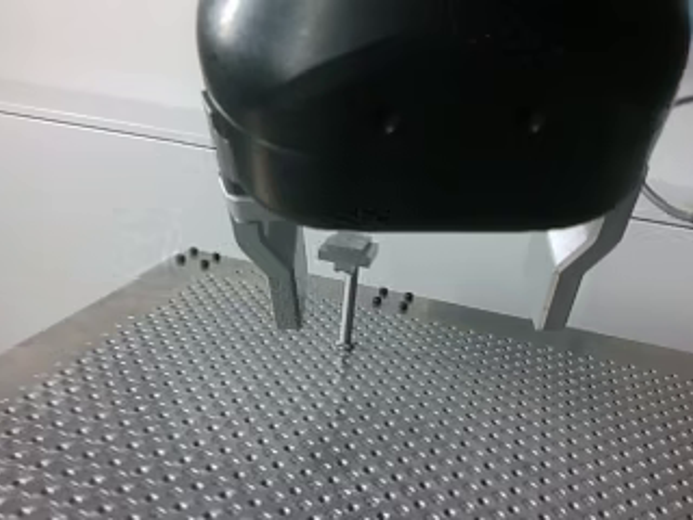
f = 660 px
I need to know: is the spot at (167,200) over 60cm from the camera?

yes

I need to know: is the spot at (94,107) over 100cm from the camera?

yes

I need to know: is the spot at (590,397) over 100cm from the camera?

no

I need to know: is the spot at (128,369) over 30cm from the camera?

yes

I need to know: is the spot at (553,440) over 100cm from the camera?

no

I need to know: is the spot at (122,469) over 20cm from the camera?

yes

